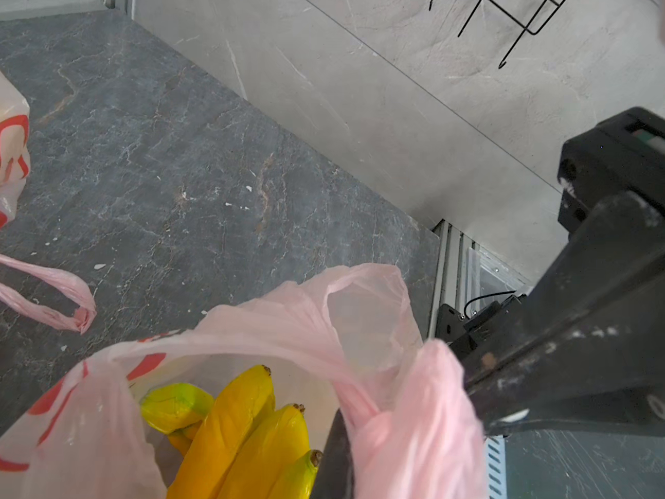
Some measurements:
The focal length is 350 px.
[request] How far is the surface at column 116, row 265 from where the picture was taken?
[reply] 35.7 centimetres
[request] Which is closer: the surface at column 301, row 128, the surface at column 578, row 53?
[reply] the surface at column 578, row 53
[request] For the surface at column 512, row 413 and the surface at column 417, row 18, whose distance to the camera is larger?
[reply] the surface at column 417, row 18
[request] Order the surface at column 396, row 135 and the surface at column 582, row 158 by distance to the camera: which is closest?
[reply] the surface at column 582, row 158
[request] Taking depth into account, what's the distance between the surface at column 301, row 128 and the surface at column 396, row 135?
[reply] 19.5 centimetres
[request] How far off is the surface at column 512, row 413 from the surface at column 116, row 265?
[reply] 37.5 centimetres
[request] Please compute the straight-line distance between the surface at column 417, row 18 and the surface at column 578, row 53.
[reply] 24.4 centimetres
